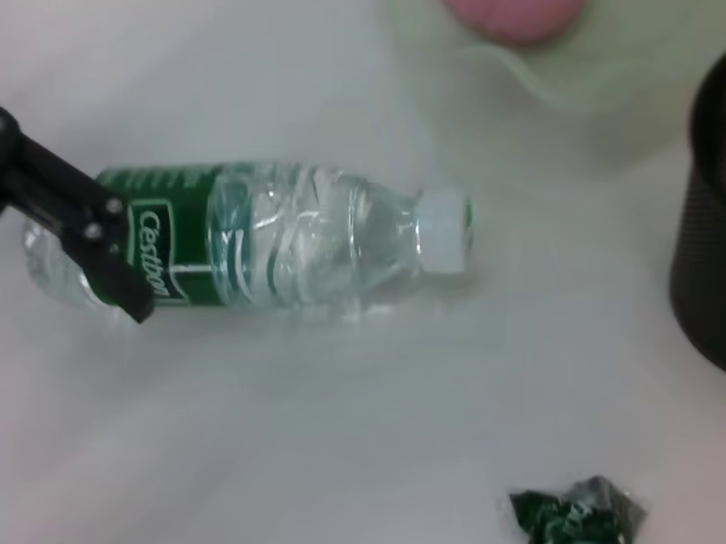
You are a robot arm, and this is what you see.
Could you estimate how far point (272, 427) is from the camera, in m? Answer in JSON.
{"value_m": 0.339}
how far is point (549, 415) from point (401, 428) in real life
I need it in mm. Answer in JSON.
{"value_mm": 56}
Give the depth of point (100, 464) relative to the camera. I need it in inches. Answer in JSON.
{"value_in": 13.7}
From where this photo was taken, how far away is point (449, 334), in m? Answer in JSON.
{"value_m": 0.339}
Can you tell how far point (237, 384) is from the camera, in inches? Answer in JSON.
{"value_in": 13.8}
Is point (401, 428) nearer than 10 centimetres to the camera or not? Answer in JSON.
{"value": false}
